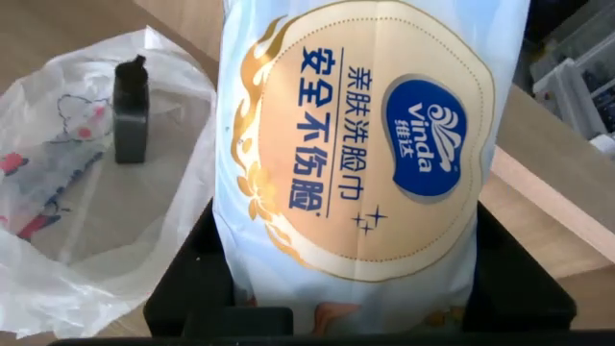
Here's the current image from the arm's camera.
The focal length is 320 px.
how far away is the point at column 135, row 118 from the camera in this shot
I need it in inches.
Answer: 14.2
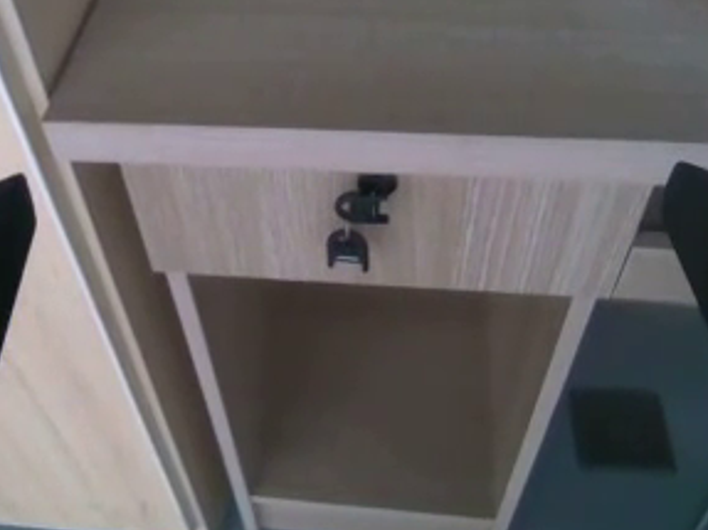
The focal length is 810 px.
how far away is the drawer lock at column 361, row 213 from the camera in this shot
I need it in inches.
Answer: 16.6
